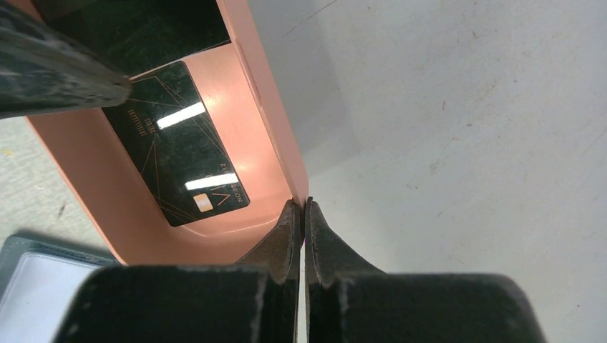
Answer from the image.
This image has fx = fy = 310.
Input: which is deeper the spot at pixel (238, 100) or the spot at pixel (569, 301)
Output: It would be the spot at pixel (569, 301).
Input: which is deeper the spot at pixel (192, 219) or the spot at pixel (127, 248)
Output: It would be the spot at pixel (192, 219).
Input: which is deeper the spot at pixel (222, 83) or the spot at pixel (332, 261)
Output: It would be the spot at pixel (222, 83).
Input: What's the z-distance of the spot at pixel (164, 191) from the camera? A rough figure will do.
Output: Estimated at 17 centimeters.
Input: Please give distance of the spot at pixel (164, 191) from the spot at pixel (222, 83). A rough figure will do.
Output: approx 7 centimeters
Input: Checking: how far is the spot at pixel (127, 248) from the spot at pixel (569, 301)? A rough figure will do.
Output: Approximately 57 centimeters.
